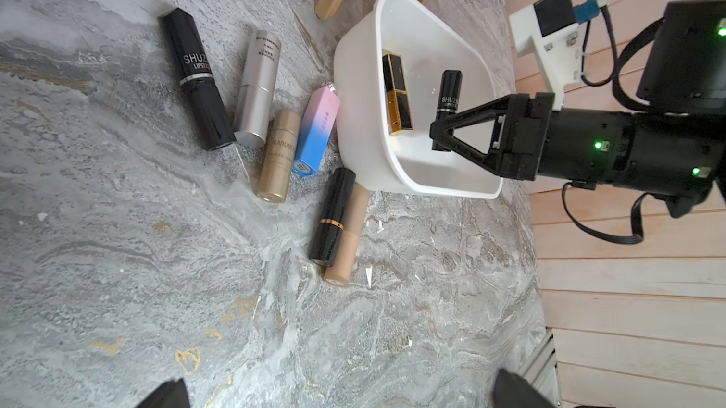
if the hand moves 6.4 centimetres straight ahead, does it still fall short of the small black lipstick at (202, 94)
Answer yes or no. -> Yes.
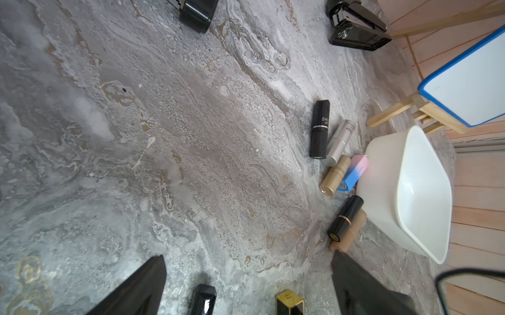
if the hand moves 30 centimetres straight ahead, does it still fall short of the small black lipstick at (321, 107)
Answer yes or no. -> No.
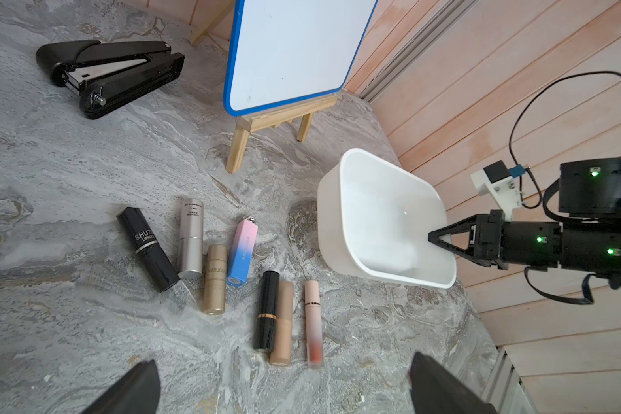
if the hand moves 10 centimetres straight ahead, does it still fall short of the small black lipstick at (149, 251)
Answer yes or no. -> Yes.
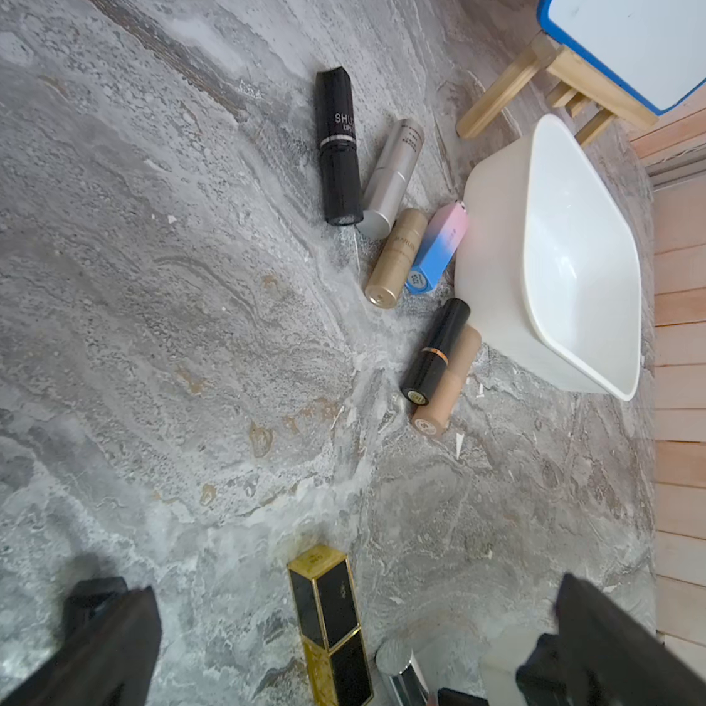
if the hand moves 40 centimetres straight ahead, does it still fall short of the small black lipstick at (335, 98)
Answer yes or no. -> No.
